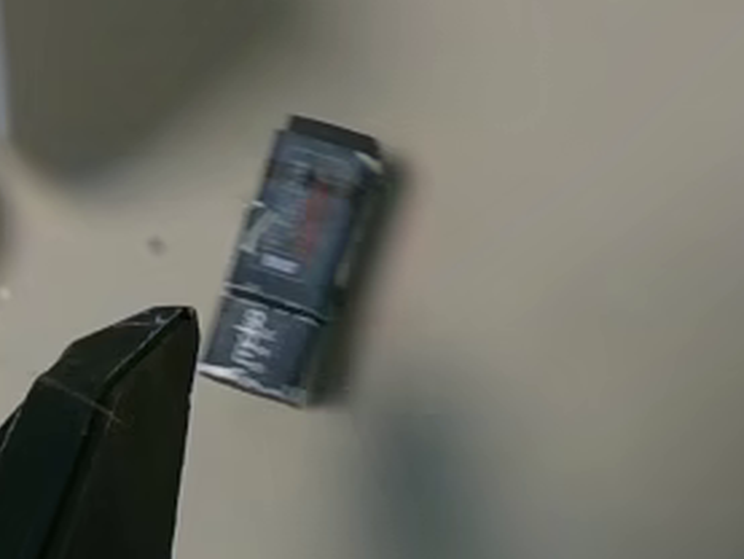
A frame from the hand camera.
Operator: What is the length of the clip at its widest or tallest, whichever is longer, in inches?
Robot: It's about 1.7 inches long.
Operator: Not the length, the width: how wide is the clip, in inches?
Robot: I'd estimate 0.8 inches.
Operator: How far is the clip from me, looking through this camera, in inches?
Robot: That's 6.5 inches.
